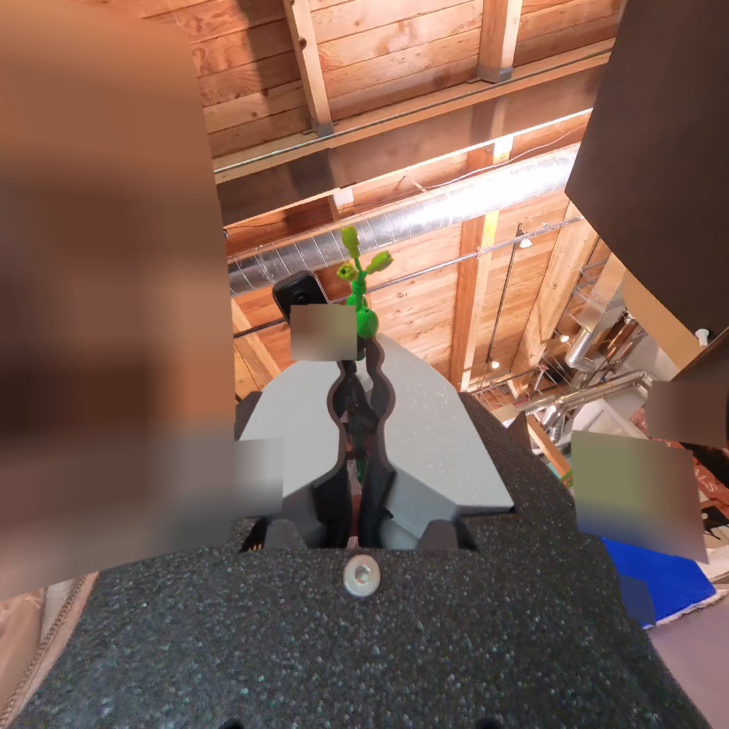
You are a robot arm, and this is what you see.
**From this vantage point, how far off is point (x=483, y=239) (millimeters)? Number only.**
2730

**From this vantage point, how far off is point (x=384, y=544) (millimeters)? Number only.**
111

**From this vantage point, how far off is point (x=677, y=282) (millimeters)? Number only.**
355

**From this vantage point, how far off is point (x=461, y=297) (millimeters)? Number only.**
3589

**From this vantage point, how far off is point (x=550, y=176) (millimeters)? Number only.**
2053

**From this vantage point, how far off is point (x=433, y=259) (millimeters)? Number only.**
3175

